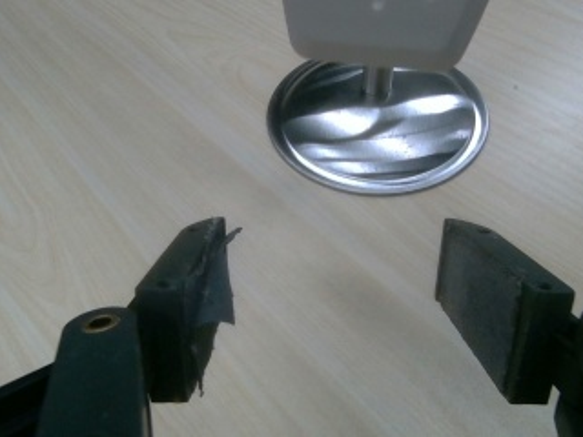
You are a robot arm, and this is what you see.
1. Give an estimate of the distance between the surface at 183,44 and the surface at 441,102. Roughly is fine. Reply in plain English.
Around 22 centimeters, point to point.
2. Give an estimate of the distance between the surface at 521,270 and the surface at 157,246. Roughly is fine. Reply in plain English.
Around 20 centimeters, point to point.
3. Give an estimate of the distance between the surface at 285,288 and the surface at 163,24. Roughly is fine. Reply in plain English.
Around 29 centimeters, point to point.
